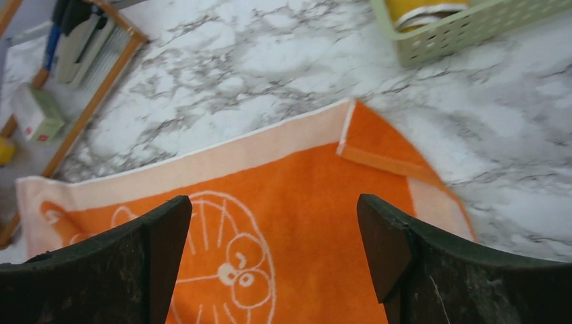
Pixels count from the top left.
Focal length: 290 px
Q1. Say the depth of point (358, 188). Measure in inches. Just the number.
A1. 13.3

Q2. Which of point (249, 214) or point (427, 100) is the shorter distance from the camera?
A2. point (427, 100)

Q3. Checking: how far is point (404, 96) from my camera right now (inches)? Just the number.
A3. 13.1

